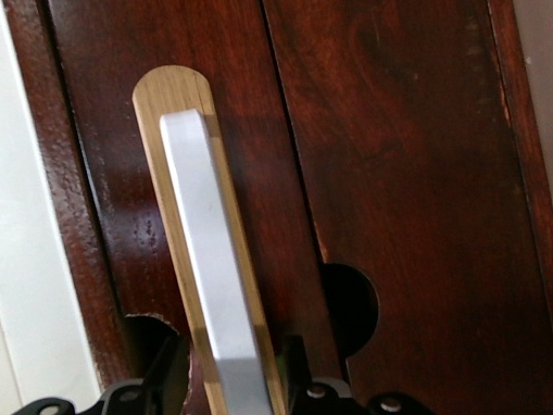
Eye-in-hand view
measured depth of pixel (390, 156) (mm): 177
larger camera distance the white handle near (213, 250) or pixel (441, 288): pixel (441, 288)
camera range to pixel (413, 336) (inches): 7
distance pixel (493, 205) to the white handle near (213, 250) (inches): 5
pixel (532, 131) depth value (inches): 7
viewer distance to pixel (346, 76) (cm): 17
